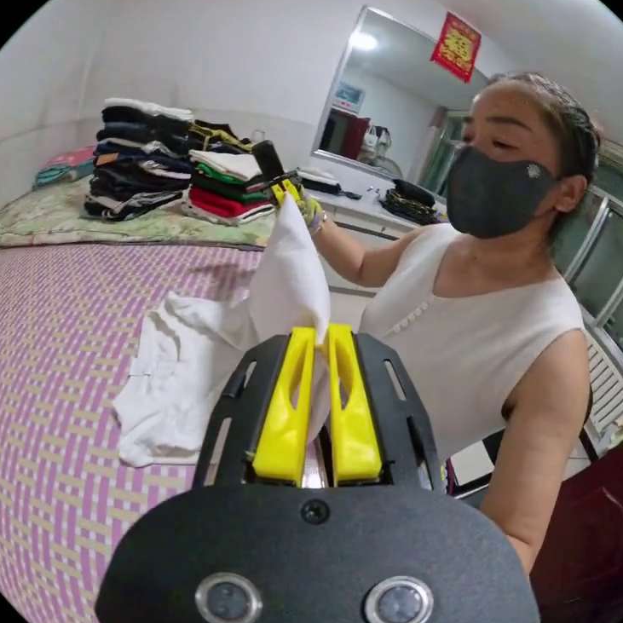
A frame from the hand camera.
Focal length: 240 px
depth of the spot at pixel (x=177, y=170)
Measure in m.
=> 0.99 meters
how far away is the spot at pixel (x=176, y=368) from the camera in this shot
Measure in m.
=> 0.42 meters
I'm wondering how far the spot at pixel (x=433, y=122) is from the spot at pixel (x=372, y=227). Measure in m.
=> 4.31 meters
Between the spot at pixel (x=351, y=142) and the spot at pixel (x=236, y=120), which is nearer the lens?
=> the spot at pixel (x=236, y=120)
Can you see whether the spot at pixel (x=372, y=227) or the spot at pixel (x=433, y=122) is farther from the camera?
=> the spot at pixel (x=433, y=122)
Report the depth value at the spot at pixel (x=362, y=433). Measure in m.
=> 0.07 meters
